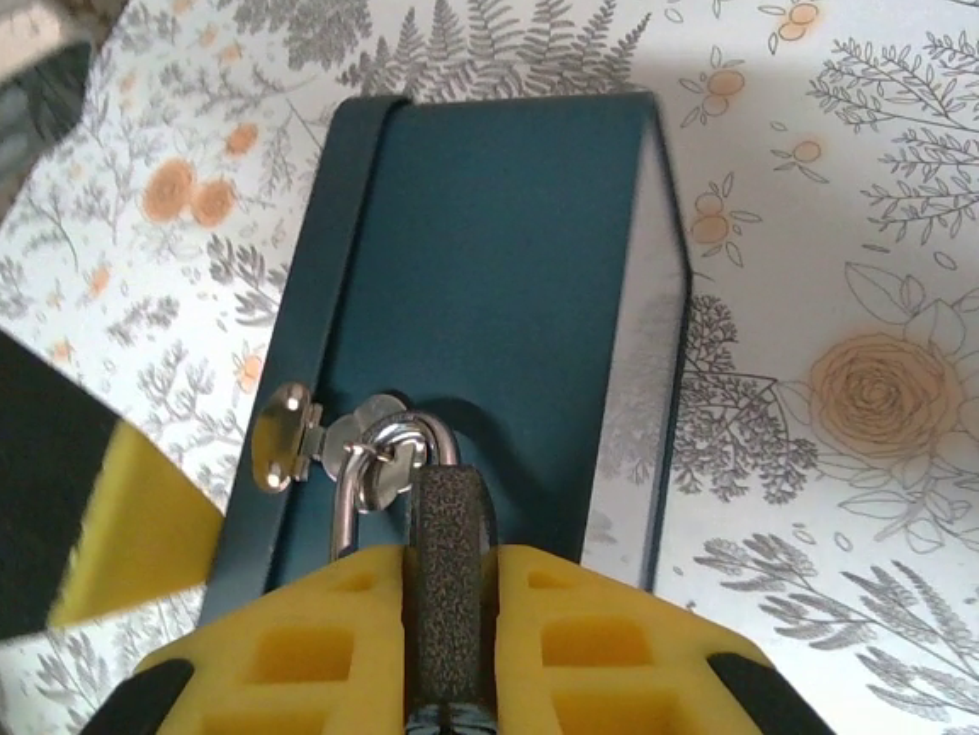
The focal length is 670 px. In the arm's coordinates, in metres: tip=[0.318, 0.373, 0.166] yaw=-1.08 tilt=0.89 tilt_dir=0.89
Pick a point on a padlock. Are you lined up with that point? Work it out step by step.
Padlock: pixel (451, 523)
Where the gripper would land, going straight down: (639, 575)
Error right in the image ≈ 0.008 m (measured in the arm's xy plane; from this camera angle, the point appears left of the landing spot)
Error up in the image ≈ 0.006 m
Image right, in the arm's axes = (cos(yaw), sin(yaw)) = (cos(-1.08), sin(-1.08)) = (0.471, -0.882)
Image up, in the arm's axes = (-sin(yaw), cos(yaw)) = (0.882, 0.471)
Move = error right * image right + error up * image up = 0.008 * (0.471, -0.882) + 0.006 * (0.882, 0.471) = (0.009, -0.004) m
New position = tip + move = (0.318, 0.373) + (0.009, -0.004) = (0.327, 0.369) m
Distance to move = sqrt(0.009^2 + (-0.004)^2) = 0.010 m
Lined up (within 0.02 m)? 0.010 < 0.02, so yes
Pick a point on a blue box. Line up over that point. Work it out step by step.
Blue box: pixel (520, 240)
Where the gripper would land, going straight down: (639, 575)
Error right in the image ≈ 0.007 m (measured in the arm's xy plane; from this camera angle, the point appears left of the landing spot)
Error up in the image ≈ 0.061 m
Image right, in the arm's axes = (cos(yaw), sin(yaw)) = (cos(-1.08), sin(-1.08)) = (0.471, -0.882)
Image up, in the arm's axes = (-sin(yaw), cos(yaw)) = (0.882, 0.471)
Move = error right * image right + error up * image up = 0.007 * (0.471, -0.882) + 0.061 * (0.882, 0.471) = (0.057, 0.023) m
New position = tip + move = (0.318, 0.373) + (0.057, 0.023) = (0.375, 0.396) m
Distance to move = sqrt(0.057^2 + 0.023^2) = 0.061 m
Lined up already (within 0.02 m)? 0.061 >= 0.02, so no
